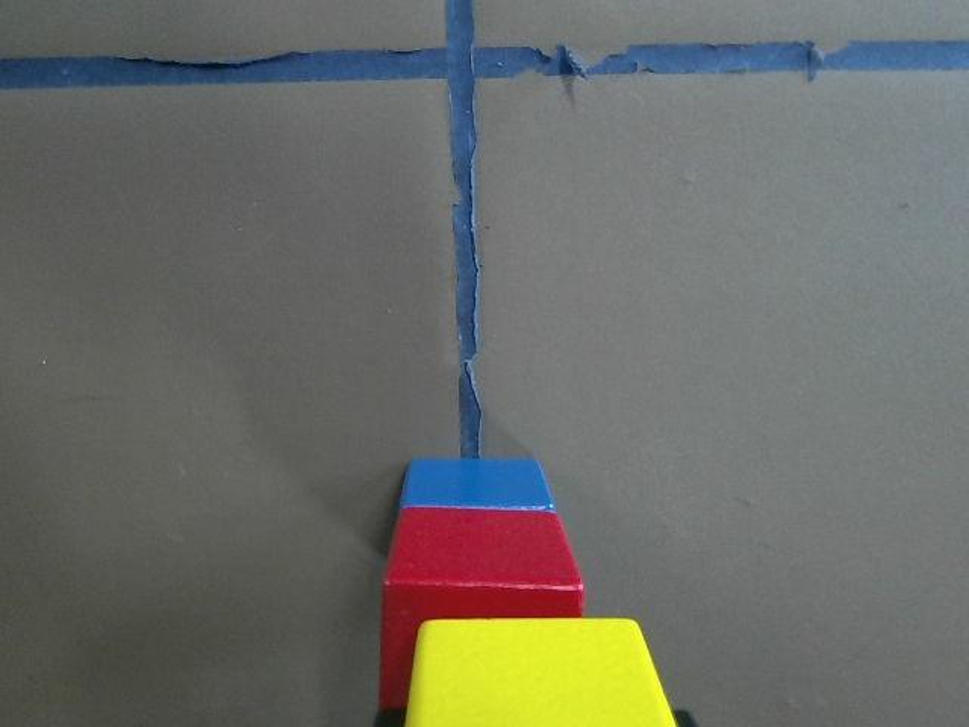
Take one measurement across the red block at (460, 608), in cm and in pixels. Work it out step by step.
True span: about 5.1 cm
Edges: (384, 607), (582, 612)
Span in pixels = sqrt((582 - 384)^2 + (612 - 607)^2) = 198 px
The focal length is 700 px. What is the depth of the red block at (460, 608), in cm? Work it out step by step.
Distance = focal length * true span / span in pixels = 700 * 5.1 / 198 = 18.0 cm
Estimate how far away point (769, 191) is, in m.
0.257
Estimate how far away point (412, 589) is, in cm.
17.9
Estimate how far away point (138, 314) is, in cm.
25.5
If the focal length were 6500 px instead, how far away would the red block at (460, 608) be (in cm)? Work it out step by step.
Distance = focal length * true span / span in pixels = 6500 * 5.1 / 198 = 167.4 cm
